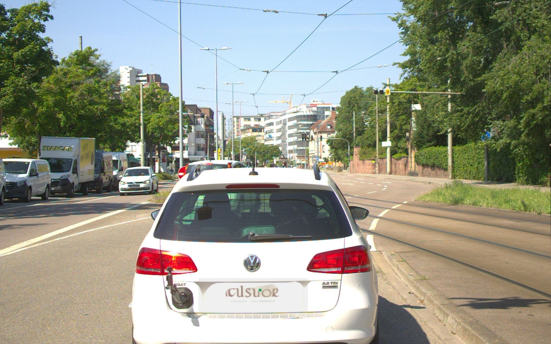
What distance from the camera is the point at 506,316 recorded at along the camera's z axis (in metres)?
8.99

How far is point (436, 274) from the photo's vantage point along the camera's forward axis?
40.8ft

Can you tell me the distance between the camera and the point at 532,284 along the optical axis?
1148cm

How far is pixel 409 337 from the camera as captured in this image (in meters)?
8.59

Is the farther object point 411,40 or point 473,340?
point 411,40

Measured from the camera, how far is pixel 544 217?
976 inches

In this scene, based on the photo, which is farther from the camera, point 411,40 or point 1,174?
point 411,40

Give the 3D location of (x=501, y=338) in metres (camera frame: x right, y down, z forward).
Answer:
(1.82, 1.35, 7.87)

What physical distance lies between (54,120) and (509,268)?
159 feet

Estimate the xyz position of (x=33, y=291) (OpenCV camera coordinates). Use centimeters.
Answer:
(-288, 147, 1180)

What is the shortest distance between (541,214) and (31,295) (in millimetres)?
17192

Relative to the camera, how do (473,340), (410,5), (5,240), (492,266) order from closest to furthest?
1. (473,340)
2. (492,266)
3. (5,240)
4. (410,5)

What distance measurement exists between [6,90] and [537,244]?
111 ft

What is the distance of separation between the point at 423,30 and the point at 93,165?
64.3ft

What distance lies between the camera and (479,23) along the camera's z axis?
5213 centimetres

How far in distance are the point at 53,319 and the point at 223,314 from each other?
4.01m

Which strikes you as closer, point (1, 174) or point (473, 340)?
point (473, 340)

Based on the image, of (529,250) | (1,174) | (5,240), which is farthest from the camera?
(1,174)

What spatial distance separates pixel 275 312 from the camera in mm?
6039

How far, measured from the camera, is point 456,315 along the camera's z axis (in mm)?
9042

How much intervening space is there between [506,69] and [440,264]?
35.6m

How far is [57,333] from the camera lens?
884cm

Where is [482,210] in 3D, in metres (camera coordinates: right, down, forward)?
(6.12, 1.23, 28.79)
